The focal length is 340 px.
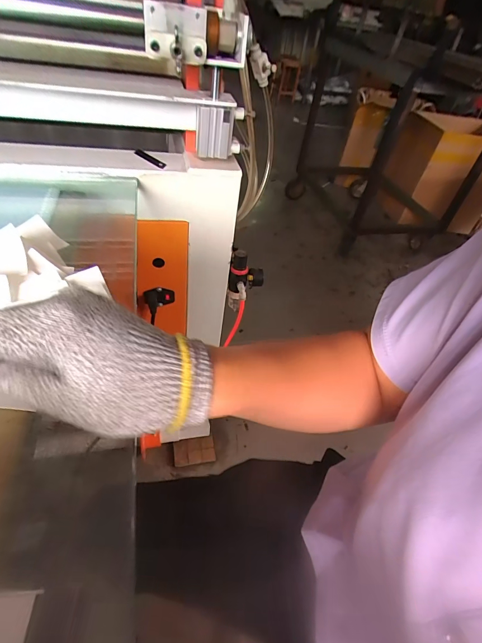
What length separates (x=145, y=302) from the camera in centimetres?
66.9

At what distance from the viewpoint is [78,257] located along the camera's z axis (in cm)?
55.8

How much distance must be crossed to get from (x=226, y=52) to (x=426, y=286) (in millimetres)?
391

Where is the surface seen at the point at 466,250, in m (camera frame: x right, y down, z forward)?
(0.167, -0.052, 0.255)

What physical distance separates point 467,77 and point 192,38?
1377 mm

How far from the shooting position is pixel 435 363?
24.4cm

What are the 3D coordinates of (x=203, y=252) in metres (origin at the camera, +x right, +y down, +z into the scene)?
(-0.068, -0.127, 0.633)

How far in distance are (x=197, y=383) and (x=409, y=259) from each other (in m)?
2.419

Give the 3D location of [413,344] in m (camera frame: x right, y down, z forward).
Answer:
(0.133, 0.018, 0.266)

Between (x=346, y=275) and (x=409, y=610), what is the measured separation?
6.393ft

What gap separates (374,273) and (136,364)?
2.152m

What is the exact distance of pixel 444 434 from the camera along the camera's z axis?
7.89 inches

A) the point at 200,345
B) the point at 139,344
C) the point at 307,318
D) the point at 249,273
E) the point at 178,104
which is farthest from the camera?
the point at 307,318

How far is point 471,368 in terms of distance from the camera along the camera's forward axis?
198 mm

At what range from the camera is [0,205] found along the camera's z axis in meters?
0.506

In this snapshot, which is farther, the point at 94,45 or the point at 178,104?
the point at 178,104

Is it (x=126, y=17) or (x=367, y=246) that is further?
(x=367, y=246)

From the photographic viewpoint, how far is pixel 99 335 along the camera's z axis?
0.549ft

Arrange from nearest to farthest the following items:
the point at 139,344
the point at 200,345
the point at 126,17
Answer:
1. the point at 139,344
2. the point at 200,345
3. the point at 126,17

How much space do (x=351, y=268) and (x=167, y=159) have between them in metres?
1.714

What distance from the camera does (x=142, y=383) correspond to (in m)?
0.175

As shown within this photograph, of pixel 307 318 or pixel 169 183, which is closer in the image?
pixel 169 183

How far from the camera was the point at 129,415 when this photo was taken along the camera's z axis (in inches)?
6.90
